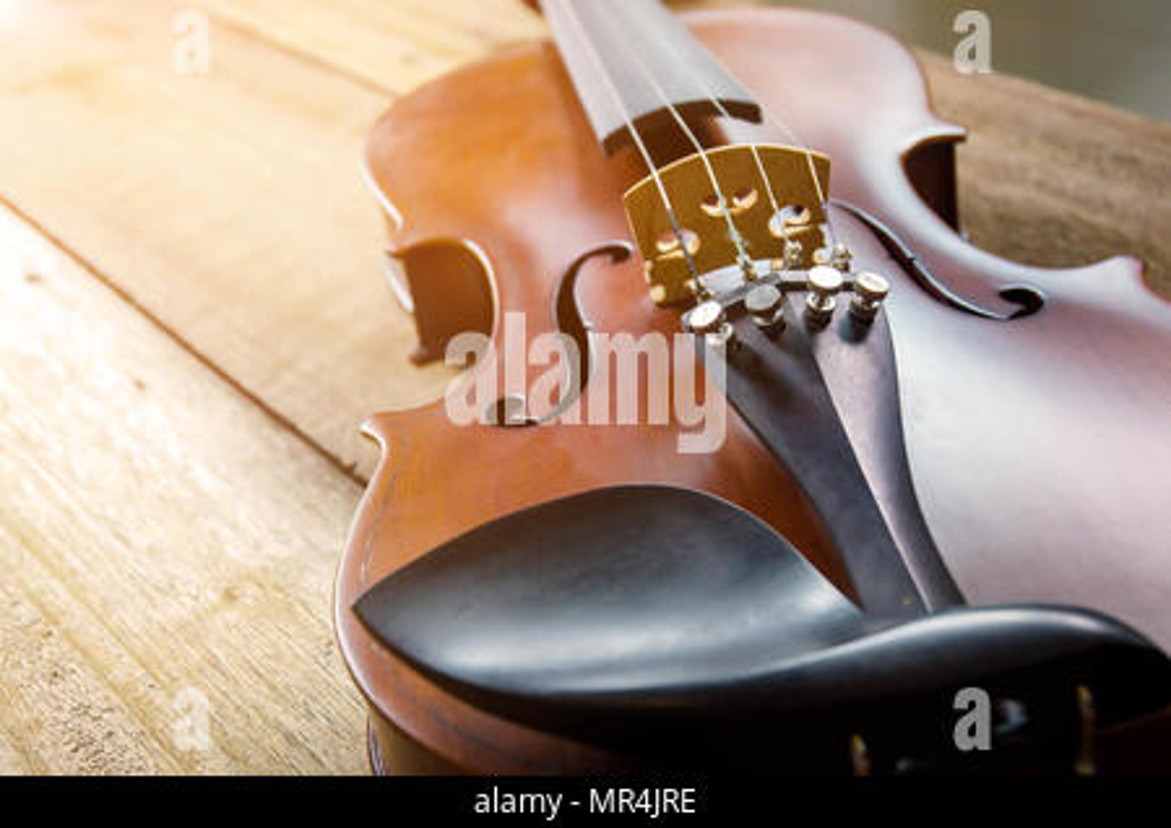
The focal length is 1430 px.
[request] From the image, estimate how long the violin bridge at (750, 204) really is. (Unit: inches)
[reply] Maybe 1.5 in.
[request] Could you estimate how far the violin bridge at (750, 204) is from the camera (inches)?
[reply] Approximately 10.7 in.
